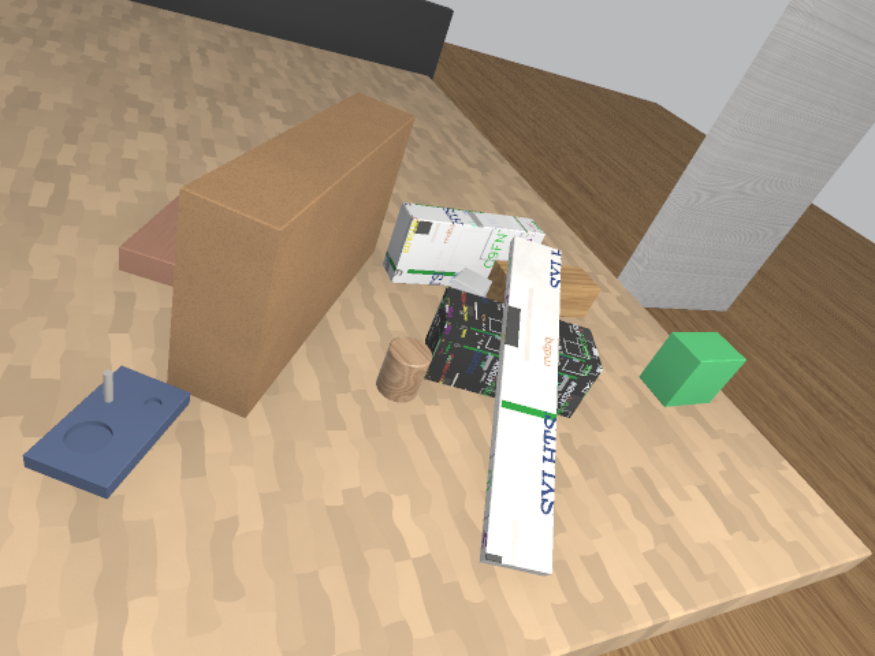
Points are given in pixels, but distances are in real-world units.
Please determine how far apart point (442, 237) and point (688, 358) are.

9.2 inches.

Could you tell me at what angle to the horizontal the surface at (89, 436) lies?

0°.

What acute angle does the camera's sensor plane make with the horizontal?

55°.

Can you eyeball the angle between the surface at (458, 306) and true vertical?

90°.

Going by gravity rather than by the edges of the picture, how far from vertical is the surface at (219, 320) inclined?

0°.

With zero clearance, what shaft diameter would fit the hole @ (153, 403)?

0.4 inches.

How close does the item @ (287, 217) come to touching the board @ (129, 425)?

0.2 inches.

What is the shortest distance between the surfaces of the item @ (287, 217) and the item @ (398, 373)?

2.4 inches.

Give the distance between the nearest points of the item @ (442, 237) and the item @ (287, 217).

0.5 inches.

